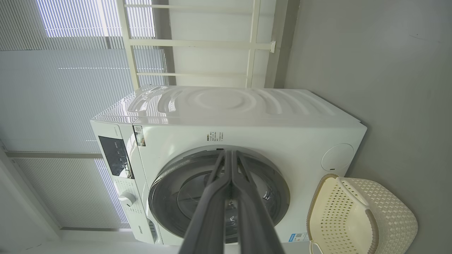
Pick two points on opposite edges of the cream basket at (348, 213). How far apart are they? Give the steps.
Real size ≈ 26.2 cm
Edges: (308, 213), (413, 213)
Apparent size = 413 - 308 = 105 px
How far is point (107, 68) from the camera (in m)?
1.281
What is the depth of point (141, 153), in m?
0.494
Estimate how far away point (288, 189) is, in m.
0.518
